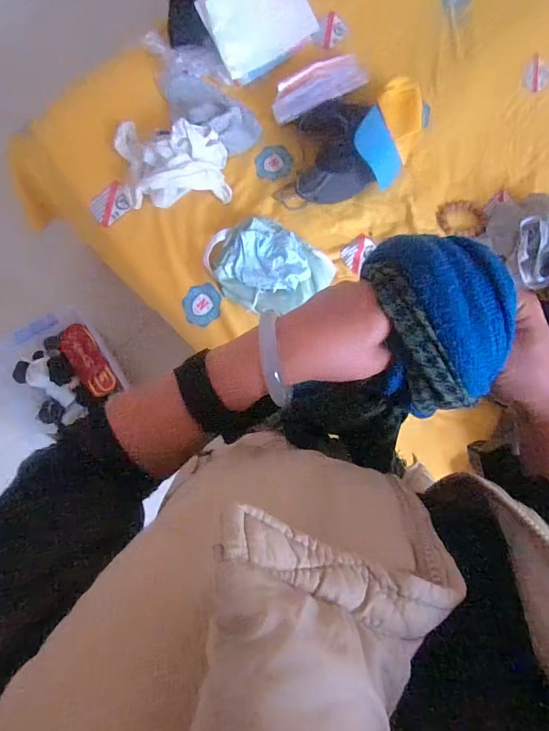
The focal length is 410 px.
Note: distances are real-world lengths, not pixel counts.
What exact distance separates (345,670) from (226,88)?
104.5cm

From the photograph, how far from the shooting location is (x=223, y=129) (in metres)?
0.896

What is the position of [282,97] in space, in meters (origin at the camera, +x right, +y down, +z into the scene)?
(0.018, -0.582, 0.887)

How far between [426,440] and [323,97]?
2.475ft

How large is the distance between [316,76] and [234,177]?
0.881 ft

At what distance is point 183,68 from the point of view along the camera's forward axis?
854 mm

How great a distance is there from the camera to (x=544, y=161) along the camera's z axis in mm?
976

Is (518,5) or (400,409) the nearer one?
(400,409)

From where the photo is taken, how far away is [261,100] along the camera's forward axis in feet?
2.978

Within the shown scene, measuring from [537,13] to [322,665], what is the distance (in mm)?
1738

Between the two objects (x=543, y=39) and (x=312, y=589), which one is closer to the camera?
(x=312, y=589)

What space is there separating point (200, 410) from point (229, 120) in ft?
2.727

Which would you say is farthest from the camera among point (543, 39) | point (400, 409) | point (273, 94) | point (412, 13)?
point (543, 39)

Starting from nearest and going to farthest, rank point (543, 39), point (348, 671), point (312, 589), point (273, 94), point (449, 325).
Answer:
1. point (348, 671)
2. point (312, 589)
3. point (449, 325)
4. point (273, 94)
5. point (543, 39)

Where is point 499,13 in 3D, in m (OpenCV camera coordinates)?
(0.698, -1.095, 1.271)

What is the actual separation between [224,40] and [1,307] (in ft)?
3.270

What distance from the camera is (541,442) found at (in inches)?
12.08

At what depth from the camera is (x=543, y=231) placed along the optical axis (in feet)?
2.725

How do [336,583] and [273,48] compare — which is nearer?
[336,583]

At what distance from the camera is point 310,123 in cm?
91.5

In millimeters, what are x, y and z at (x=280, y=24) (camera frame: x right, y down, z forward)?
(13, -722, 866)

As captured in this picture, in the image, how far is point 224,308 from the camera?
83.6 cm

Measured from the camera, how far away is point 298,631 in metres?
0.108
